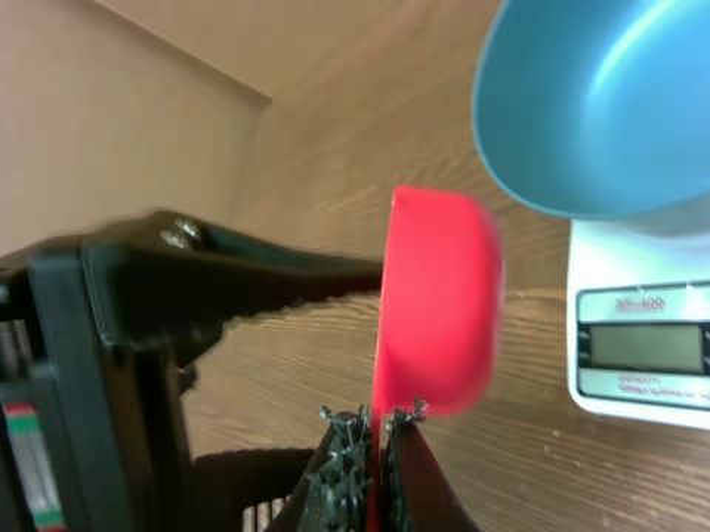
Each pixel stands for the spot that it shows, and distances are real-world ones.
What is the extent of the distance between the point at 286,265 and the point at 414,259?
0.03m

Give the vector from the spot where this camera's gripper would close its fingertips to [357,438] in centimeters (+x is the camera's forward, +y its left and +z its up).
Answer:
(-1.6, 0.6, 0.6)

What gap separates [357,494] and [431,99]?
446 mm

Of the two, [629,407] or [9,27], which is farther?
[9,27]

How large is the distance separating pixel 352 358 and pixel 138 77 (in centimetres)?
60.9

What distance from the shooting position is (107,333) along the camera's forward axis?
9.8cm

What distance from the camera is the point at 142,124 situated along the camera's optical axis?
78.4cm

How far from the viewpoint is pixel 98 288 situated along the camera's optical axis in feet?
0.32

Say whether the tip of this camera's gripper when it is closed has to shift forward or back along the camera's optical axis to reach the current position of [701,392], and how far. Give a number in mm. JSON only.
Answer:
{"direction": "forward", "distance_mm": 100}

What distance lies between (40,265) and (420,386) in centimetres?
8.0

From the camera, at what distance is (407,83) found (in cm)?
50.2

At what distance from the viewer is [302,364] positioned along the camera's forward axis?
52.0 cm

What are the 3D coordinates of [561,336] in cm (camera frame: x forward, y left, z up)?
(27.6, -12.2, -4.2)

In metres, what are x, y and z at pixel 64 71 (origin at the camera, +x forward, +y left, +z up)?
(0.721, 0.421, 0.283)

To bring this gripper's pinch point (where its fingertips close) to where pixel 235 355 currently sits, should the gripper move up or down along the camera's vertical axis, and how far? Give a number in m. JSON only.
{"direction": "down", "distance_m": 0.091}

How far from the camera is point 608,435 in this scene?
238 millimetres

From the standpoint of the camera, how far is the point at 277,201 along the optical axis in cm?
71.5

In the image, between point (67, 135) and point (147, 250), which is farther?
point (67, 135)

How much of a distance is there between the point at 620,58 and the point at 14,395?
11.16 inches

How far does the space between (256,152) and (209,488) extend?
2.515 ft

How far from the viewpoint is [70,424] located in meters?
0.10

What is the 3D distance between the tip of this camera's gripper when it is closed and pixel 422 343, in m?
0.02

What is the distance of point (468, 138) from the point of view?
1.300ft

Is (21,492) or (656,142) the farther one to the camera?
(656,142)

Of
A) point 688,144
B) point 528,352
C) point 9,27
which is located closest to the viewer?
point 688,144

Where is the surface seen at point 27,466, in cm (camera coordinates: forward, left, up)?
(10.1, 6.6, -4.1)

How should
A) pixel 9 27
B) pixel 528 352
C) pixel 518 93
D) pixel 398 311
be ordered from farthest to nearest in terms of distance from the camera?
pixel 9 27 > pixel 528 352 > pixel 518 93 > pixel 398 311
